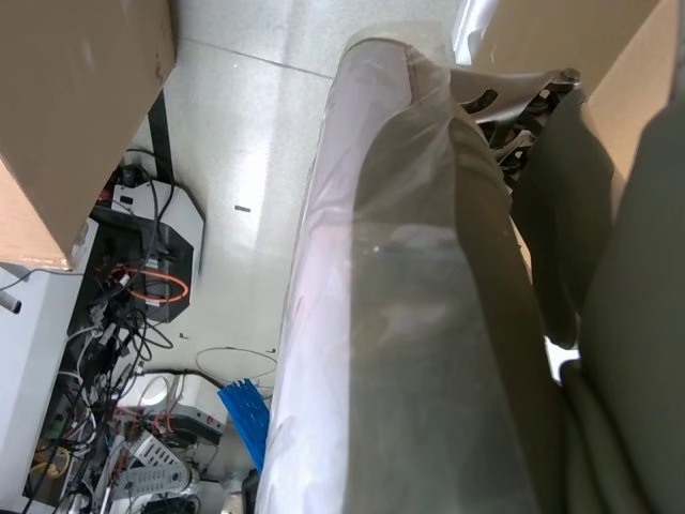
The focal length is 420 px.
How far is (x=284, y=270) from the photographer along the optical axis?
1.295 metres

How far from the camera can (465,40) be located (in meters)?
0.633

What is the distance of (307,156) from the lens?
910 mm

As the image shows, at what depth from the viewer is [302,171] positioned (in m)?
0.946

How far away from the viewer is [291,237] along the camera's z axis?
3.822 ft

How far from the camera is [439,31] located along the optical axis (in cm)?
67.8

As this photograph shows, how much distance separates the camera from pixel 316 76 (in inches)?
29.55
